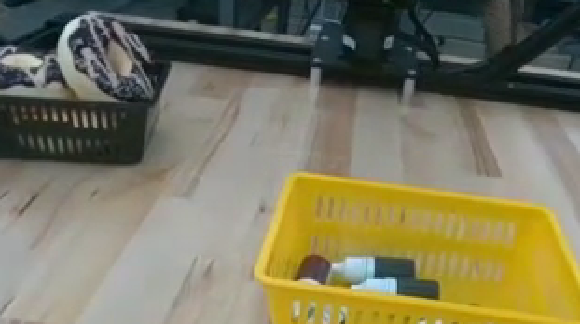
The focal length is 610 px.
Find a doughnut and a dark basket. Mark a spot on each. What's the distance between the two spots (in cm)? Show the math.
Doughnut: pixel (105, 60), depth ≈ 45.4 cm
Dark basket: pixel (27, 129), depth ≈ 44.7 cm
Offset across the image ≈ 7.7 cm
Depth offset = 45.4 - 44.7 = 0.7 cm
Straight-line distance = √(offset across the image² + depth offset²) = √(7.7² + 0.7²) = 7.7 cm
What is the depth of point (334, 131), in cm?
57.4
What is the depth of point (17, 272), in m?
0.343
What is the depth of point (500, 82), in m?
0.704
